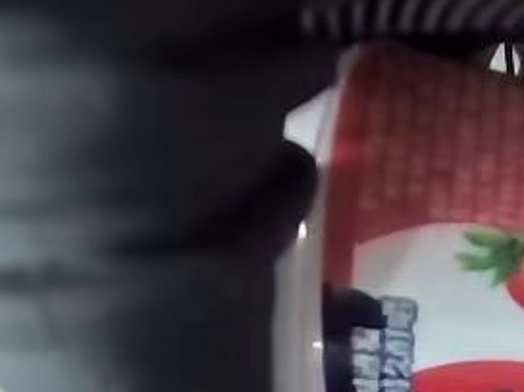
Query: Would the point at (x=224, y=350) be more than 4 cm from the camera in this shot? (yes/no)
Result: Yes.
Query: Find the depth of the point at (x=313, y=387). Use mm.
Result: 75 mm.
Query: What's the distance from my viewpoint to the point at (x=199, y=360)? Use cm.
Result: 6.3 cm.
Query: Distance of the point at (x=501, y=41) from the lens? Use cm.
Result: 8.4 cm.
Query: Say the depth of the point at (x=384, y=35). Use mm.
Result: 82 mm.
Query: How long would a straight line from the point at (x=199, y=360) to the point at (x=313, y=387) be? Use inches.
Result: 0.8 in.
